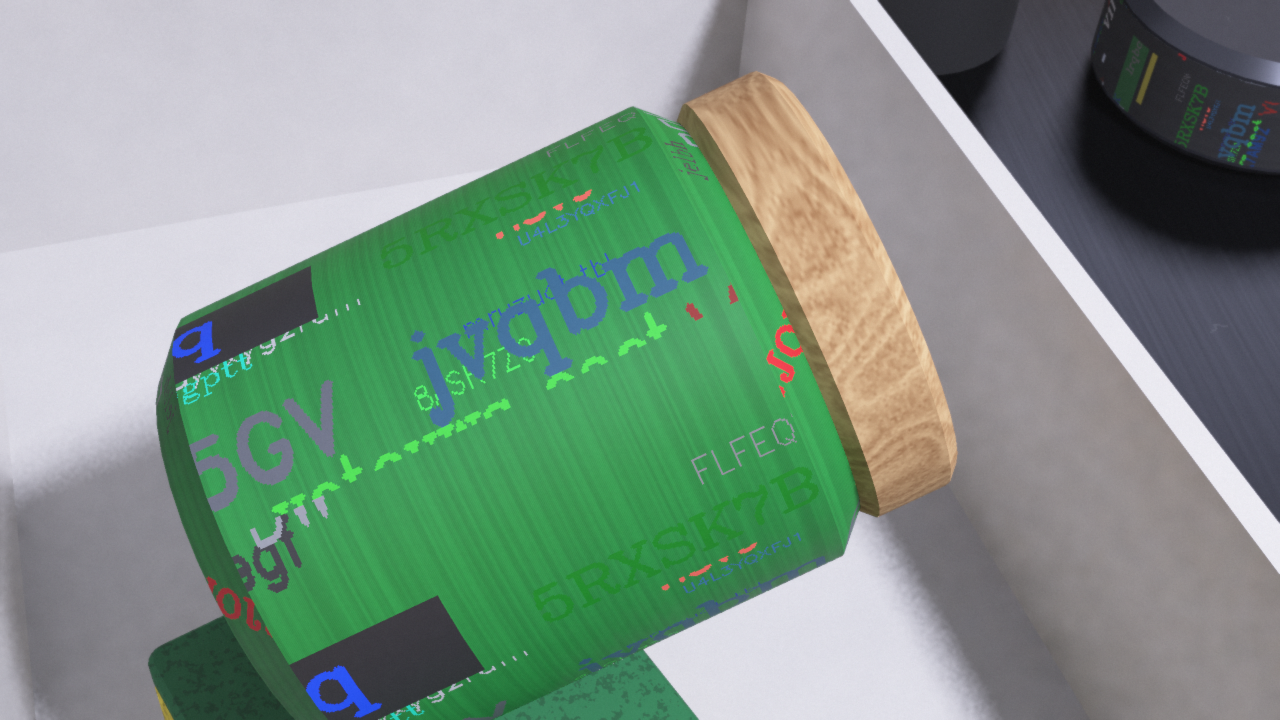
<question>camera to the jar at pixel (551, 414) distance pls
Use centimetres. Leave out the unit.</question>
<answer>19.8</answer>
<question>Which object lies further away from the lens, point (368, 254) or point (790, 82)?</question>
<answer>point (790, 82)</answer>
<question>What distance is point (695, 250) from the camera at? Use centimetres. Leave out the unit.</question>
<answer>19.9</answer>
<question>What is the true 3D distance from point (695, 250) to the jar at pixel (551, 414)? Use centimetres. Leave out the unit.</question>
<answer>2.7</answer>
<question>I'm wondering how far point (1102, 406) is from point (790, 82). Use centimetres. Leave out the unit.</question>
<answer>13.5</answer>
<question>camera to point (1141, 168) distance pls
Use centimetres. Leave out the unit.</question>
<answer>42.6</answer>
<question>How far is point (658, 321) from me, looking through this camera? Use centimetres. Leave out the unit.</question>
<answer>19.8</answer>
<question>Depth reading at point (1102, 406)? Use centimetres. Leave out the unit.</question>
<answer>27.6</answer>
